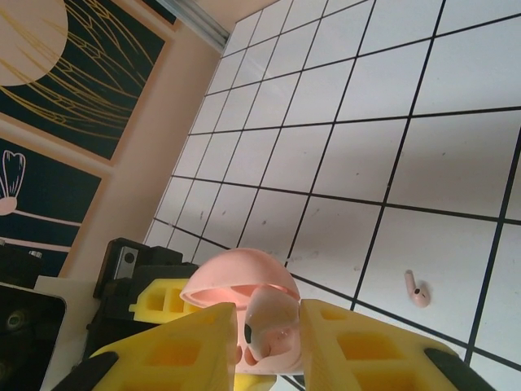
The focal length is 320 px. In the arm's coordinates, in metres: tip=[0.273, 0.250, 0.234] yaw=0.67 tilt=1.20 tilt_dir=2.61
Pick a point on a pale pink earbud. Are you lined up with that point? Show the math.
Pale pink earbud: at (418, 293)
Spot straight below the gripper: (268, 317)
Error right in the image ≈ -0.022 m, ignoring height (the point only appears right of the landing spot because of the viewpoint)
Error up in the image ≈ 0.058 m
Image right, in the arm's axes = (cos(yaw), sin(yaw)) = (cos(0.67), sin(0.67)) = (0.784, 0.621)
Image up, in the arm's axes = (-sin(yaw), cos(yaw)) = (-0.621, 0.784)
Move = error right · image right + error up · image up = -0.022 · (0.784, 0.621) + 0.058 · (-0.621, 0.784) = (-0.053, 0.032) m
Goal = tip + move = (0.273, 0.250) + (-0.053, 0.032) = (0.220, 0.282) m
Distance to move = √((-0.053)² + 0.032²) = 0.062 m
Lined up (within 0.02 m)? 0.062 ≥ 0.02, so no
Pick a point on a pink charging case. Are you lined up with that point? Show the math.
Pink charging case: at (229, 277)
Spot straight below the gripper: (268, 317)
Error right in the image ≈ -0.015 m
Error up in the image ≈ 0.015 m
Image right, in the arm's axes = (cos(yaw), sin(yaw)) = (cos(0.67), sin(0.67)) = (0.784, 0.621)
Image up, in the arm's axes = (-sin(yaw), cos(yaw)) = (-0.621, 0.784)
Move = error right · image right + error up · image up = -0.015 · (0.784, 0.621) + 0.015 · (-0.621, 0.784) = (-0.021, 0.002) m
Goal = tip + move = (0.273, 0.250) + (-0.021, 0.002) = (0.252, 0.252) m
Distance to move = √((-0.021)² + 0.002²) = 0.021 m
Lined up (within 0.02 m)? 0.021 ≥ 0.02, so no
